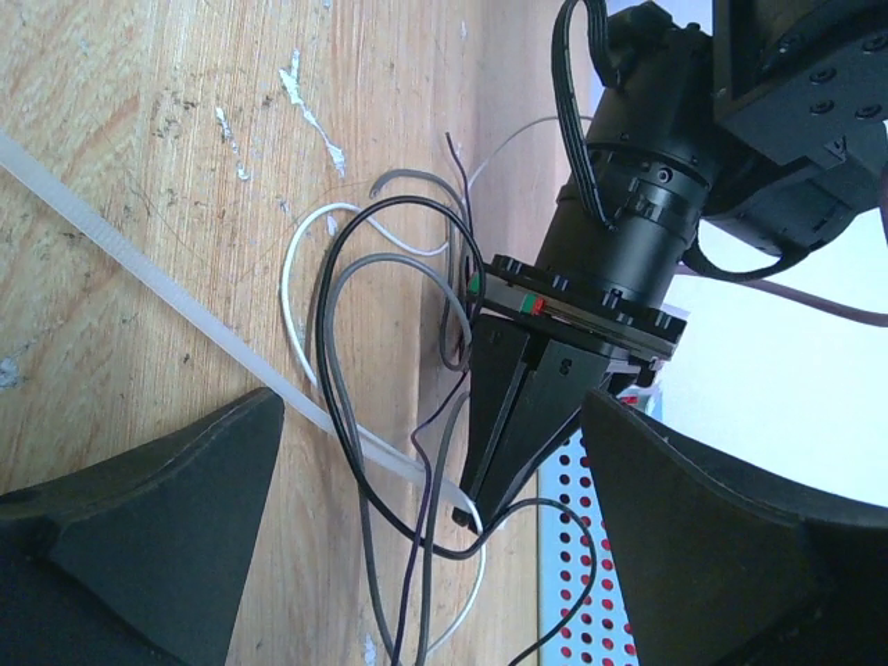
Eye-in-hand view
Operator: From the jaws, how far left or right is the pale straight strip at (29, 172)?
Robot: 7.2 cm left
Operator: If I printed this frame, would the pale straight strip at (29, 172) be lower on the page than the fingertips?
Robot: no
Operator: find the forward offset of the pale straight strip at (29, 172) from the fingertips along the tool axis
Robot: 0.6 cm
